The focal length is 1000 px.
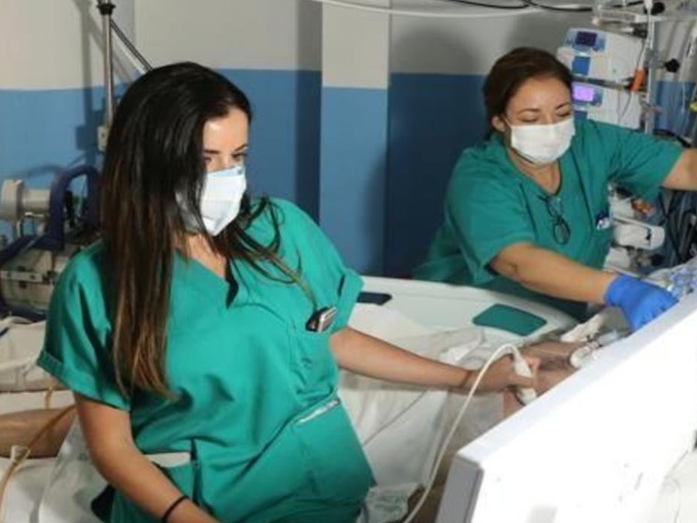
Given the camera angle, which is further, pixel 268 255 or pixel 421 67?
pixel 421 67

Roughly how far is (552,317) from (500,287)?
0.14 meters

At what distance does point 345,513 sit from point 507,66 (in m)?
1.06

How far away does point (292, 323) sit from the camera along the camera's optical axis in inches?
57.6

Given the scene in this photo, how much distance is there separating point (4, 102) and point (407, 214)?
142 centimetres

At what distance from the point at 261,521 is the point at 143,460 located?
0.64 feet

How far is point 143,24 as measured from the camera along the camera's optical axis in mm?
3735

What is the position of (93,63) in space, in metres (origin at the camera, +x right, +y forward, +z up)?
(-0.87, 3.43, 0.68)

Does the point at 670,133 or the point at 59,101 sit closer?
the point at 670,133

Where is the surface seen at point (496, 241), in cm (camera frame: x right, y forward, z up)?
(30, 202, 4)

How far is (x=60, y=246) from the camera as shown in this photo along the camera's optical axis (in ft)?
7.68

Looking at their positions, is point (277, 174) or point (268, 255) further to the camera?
point (277, 174)

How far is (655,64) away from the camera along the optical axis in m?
2.72

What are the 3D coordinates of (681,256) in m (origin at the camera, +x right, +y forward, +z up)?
(0.94, 2.83, 0.01)

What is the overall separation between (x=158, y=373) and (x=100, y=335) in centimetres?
10

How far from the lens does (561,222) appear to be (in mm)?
2166

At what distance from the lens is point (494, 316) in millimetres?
2197

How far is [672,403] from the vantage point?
0.93 metres

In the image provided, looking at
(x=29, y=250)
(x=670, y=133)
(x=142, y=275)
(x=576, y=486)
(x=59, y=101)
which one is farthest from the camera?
(x=59, y=101)

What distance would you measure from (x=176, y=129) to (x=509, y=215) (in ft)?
3.04

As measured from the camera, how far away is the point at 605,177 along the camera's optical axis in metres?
2.24

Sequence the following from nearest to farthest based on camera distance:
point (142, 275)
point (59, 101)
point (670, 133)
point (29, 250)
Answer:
point (142, 275), point (29, 250), point (670, 133), point (59, 101)

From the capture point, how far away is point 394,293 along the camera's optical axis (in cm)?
228
